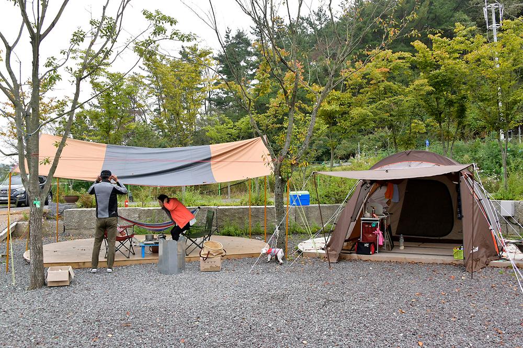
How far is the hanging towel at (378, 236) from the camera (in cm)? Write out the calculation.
Edge pixels: (376, 227), (381, 245)
Real size ~ 28.4 cm
Size in pixels = sqrt((381 - 376)**2 + (245 - 227)**2) = 19 px
Focal length ~ 420 px
Depth = focal length * real size / size in pixels = 420 * 28.4 / 19 = 627.8 cm
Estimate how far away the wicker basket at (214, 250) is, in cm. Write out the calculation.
Edge pixels: (199, 253), (225, 251)
Real size ~ 36.3 cm
Size in pixels = sqrt((225 - 199)**2 + (253 - 251)**2) = 26 px
Depth = focal length * real size / size in pixels = 420 * 36.3 / 26 = 586.4 cm
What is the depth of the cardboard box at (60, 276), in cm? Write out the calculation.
Edge pixels: (46, 275), (74, 275)
Real size ~ 29.7 cm
Size in pixels = 74 - 46 = 28 px
Depth = focal length * real size / size in pixels = 420 * 29.7 / 28 = 445.5 cm
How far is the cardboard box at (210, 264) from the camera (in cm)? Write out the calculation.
Edge pixels: (199, 264), (221, 264)
Real size ~ 27.3 cm
Size in pixels = 221 - 199 = 22 px
Depth = focal length * real size / size in pixels = 420 * 27.3 / 22 = 521.2 cm
